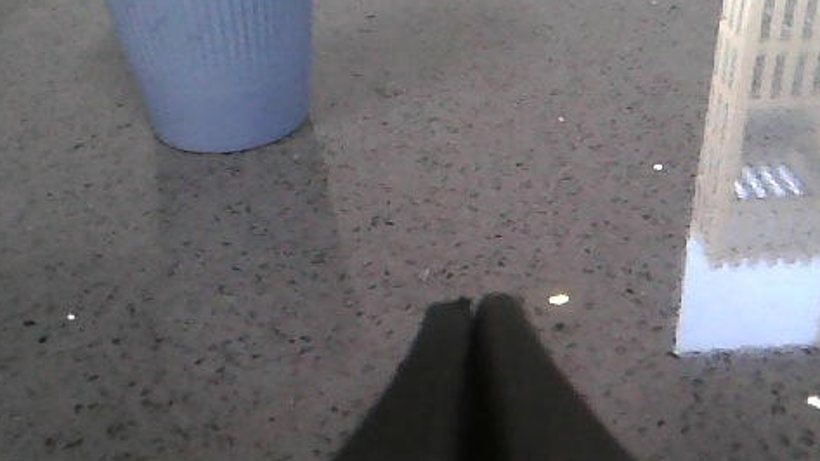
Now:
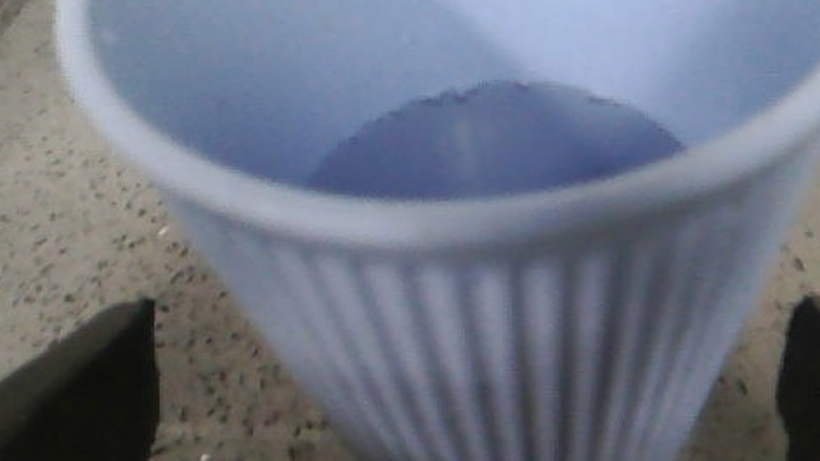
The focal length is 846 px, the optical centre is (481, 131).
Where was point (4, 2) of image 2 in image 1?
out of view
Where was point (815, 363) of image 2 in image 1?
on the gripper
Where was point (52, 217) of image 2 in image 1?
out of view
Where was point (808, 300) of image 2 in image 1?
on the gripper
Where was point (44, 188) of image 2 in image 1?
out of view
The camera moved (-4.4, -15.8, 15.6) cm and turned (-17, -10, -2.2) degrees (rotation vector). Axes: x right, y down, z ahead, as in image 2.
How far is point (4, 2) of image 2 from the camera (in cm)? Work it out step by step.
In image 1: out of view, so can't triangulate
Estimated depth ≈ 27.9 cm
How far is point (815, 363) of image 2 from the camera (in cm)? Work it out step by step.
In image 1: it moves with the camera, so can't triangulate
Estimated depth ≈ 10.8 cm
